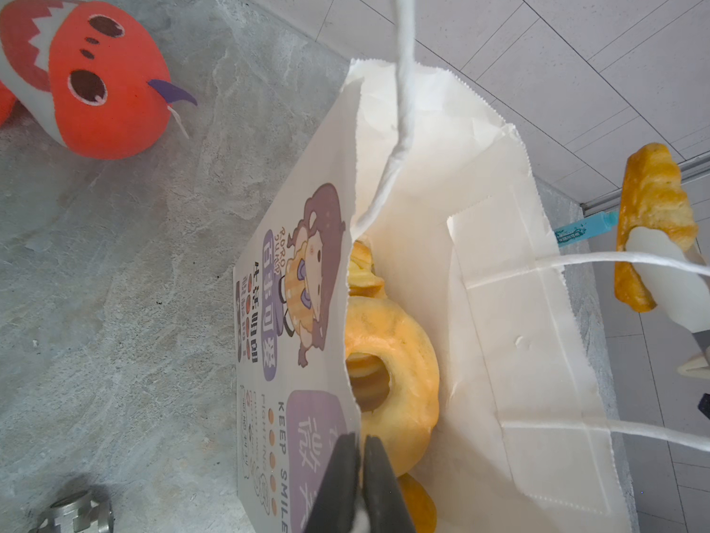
How far are the fingers' ends from the white paper bag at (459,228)? (in inches) Leave out the unit.

6

Relative to the gripper, where exactly is the red plush fish: left/right, above/below, ahead/behind? (in inches)

8 left, then 4 up, then 9 forward

